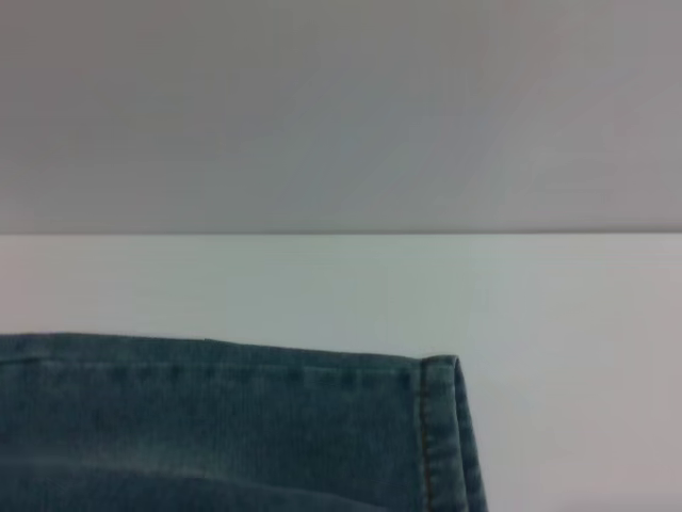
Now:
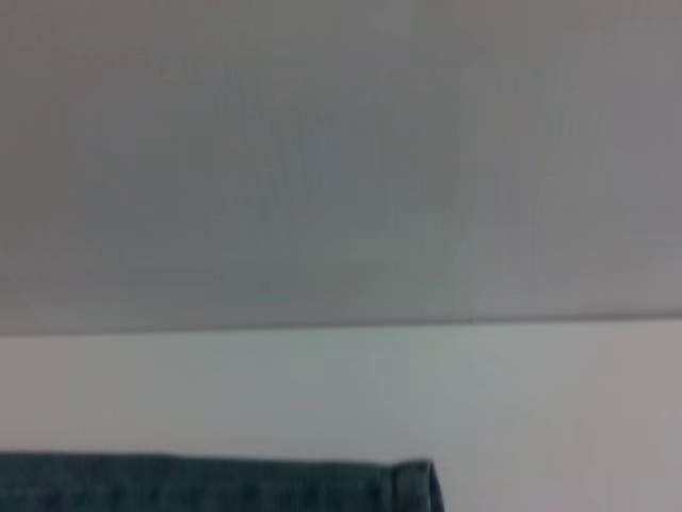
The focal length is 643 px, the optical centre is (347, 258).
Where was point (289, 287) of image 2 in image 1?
[331, 201]
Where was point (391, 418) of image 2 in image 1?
[421, 320]
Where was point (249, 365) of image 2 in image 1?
[292, 270]
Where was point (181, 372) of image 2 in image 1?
[231, 274]
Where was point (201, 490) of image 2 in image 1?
[252, 370]
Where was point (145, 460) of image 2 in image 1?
[201, 344]
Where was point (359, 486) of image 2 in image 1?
[391, 373]
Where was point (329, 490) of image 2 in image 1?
[365, 375]
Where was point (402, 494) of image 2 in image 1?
[429, 381]
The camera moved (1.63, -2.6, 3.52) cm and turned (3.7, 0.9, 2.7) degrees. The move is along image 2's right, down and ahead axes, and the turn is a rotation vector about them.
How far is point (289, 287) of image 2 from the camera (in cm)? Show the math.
Same point in image 1: (331, 201)
Lens distortion: small
Without the rotation = (331, 201) rotated by (-3.7, -0.9, -2.7) degrees = (319, 244)
Parallax in y = 244 − 287 = -43 px
Pixels from centre = 244 − 258 = -14 px
Depth = (focal length × move down − pixels from centre × move ahead) / parallax = (643 × (-2.6) − (-14) × 3.52) / (-43) = (-1671.8 − (-49.28)) / (-43) = -1622.52 / (-43) = 37.7 cm
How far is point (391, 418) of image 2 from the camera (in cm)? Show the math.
Same point in image 1: (421, 320)
Lens distortion: small
Without the rotation = (421, 320) rotated by (-3.7, -0.9, -2.7) degrees = (415, 359)
Parallax in y = 359 − 418 = -59 px
Pixels from centre = 359 − 258 = 101 px
Depth = (focal length × move down − pixels from centre × move ahead) / parallax = (643 × (-2.6) − 101 × 3.52) / (-59) = (-1671.8 − 355.52) / (-59) = -2027.32 / (-59) = 34.4 cm
